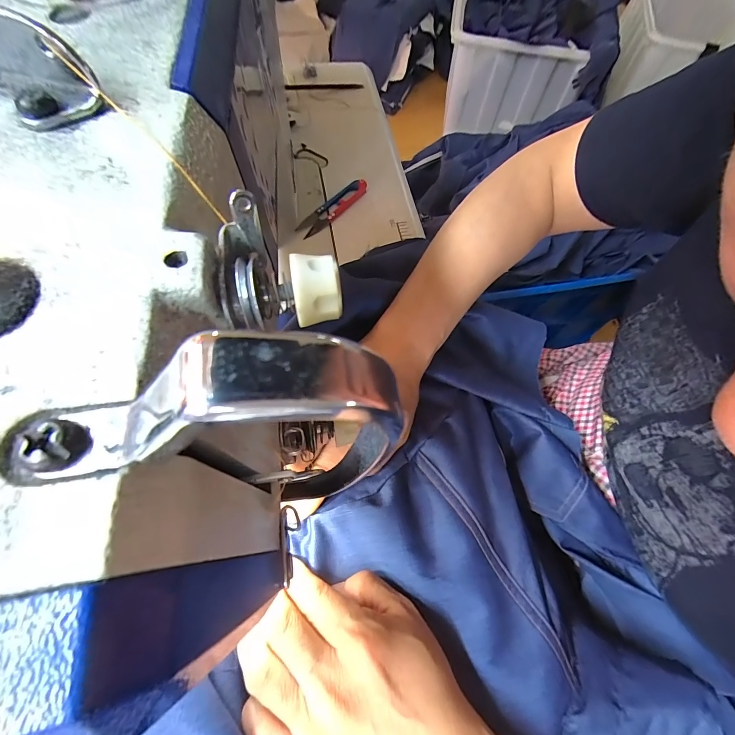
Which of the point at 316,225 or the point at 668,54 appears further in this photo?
the point at 668,54

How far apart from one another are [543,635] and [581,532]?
98mm

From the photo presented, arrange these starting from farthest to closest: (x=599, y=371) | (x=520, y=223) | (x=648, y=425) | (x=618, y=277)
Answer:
(x=618, y=277) → (x=599, y=371) → (x=520, y=223) → (x=648, y=425)

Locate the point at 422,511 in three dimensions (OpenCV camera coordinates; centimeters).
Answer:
(3.9, 10.3, 25.4)

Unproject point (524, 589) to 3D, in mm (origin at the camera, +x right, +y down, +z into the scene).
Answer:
(107, 152, 242)

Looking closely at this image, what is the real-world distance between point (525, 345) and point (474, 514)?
0.649ft

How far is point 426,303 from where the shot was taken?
0.939ft

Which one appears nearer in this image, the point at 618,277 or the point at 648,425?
the point at 648,425

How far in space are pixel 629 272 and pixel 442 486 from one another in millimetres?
844

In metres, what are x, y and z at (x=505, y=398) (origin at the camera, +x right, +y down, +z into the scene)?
(0.120, 0.027, 0.306)

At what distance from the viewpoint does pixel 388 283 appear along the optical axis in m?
0.31

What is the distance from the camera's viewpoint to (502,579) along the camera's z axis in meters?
0.24

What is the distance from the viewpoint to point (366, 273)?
12.05 inches

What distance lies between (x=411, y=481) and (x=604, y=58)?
1.71 metres

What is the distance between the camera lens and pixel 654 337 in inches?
10.15

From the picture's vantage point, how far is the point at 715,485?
209 millimetres

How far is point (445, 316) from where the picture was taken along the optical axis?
0.944ft

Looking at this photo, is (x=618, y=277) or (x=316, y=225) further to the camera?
(x=618, y=277)

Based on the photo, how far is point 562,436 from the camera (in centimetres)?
32.4

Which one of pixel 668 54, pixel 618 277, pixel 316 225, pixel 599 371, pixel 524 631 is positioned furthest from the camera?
pixel 668 54

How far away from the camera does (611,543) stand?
0.941 ft

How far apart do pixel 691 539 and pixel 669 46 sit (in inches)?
74.99

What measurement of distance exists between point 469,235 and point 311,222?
0.597 feet
